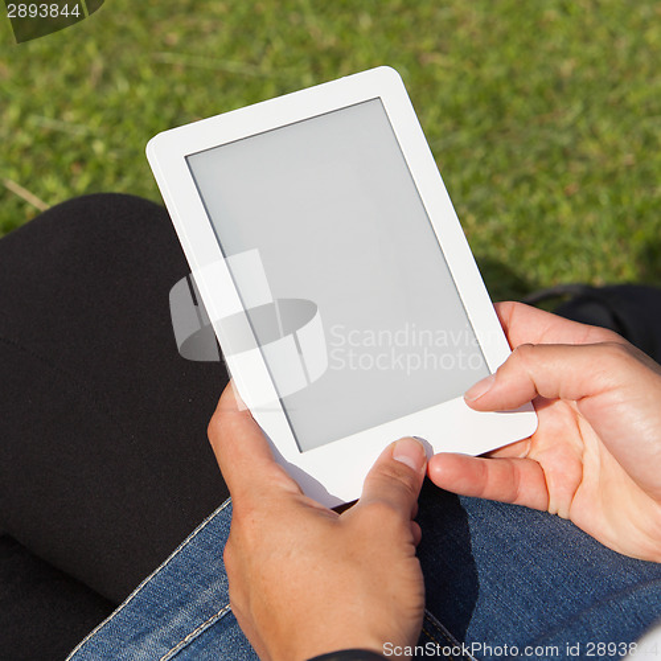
**the depth at the blank gray screen @ x=347, y=266?
A: 183 mm
B: 287 mm
C: 449 mm
D: 701 mm**
C

**I'd like the distance from the camera to the white bezel of device.
A: 215 mm
B: 107 mm
C: 433 mm
D: 53 mm**
C

**Estimate the distance between the camera and the point at x=42, y=356.
A: 2119 mm
B: 996 mm
C: 220 mm
D: 468 mm**
D

**How far from the camera would you say the point at x=336, y=120 is?
A: 454 mm
B: 232 mm**
A

